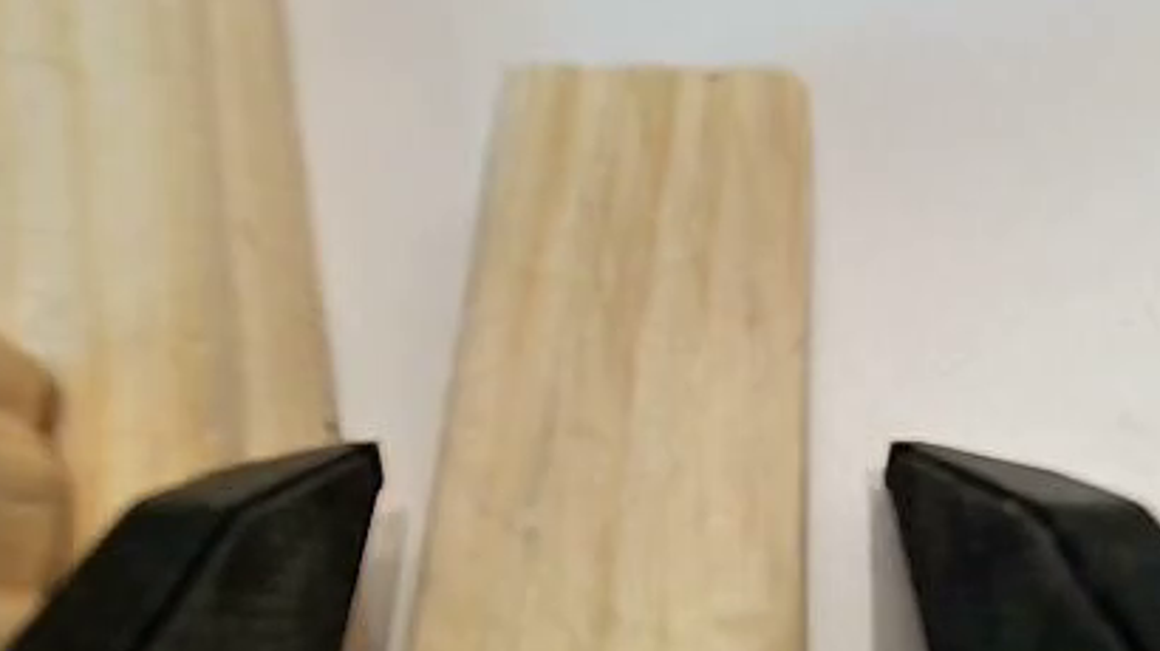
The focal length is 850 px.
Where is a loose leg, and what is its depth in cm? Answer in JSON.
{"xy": [612, 428], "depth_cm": 9.7}
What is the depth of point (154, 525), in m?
0.07
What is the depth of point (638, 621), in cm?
8.9
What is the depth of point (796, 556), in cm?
9.1
